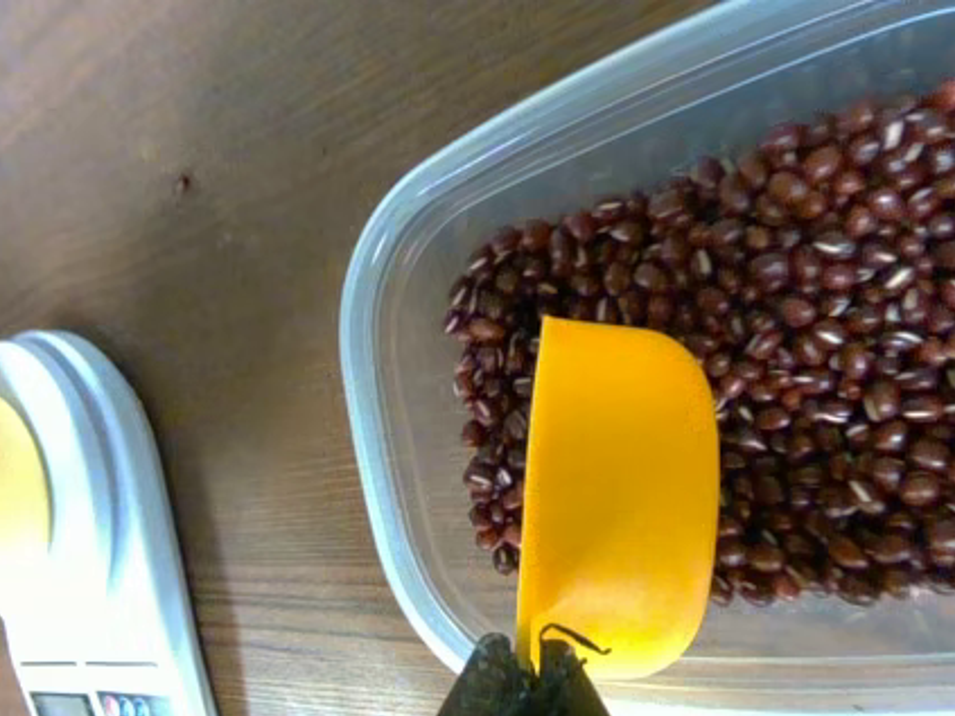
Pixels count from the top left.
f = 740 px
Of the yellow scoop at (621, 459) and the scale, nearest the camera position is the yellow scoop.
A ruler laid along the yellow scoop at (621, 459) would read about 5.7 cm.
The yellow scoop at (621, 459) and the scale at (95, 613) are 32.5 cm apart.
